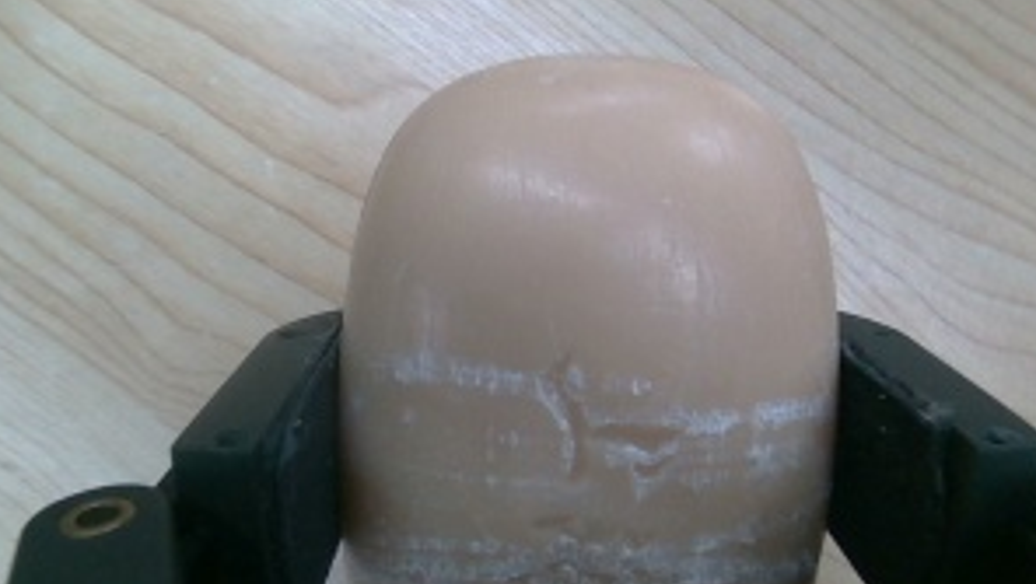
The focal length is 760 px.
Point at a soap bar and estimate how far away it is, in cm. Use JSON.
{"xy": [589, 354], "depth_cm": 7.0}
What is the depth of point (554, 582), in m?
0.072
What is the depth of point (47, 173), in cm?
14.9
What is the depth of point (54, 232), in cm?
15.0
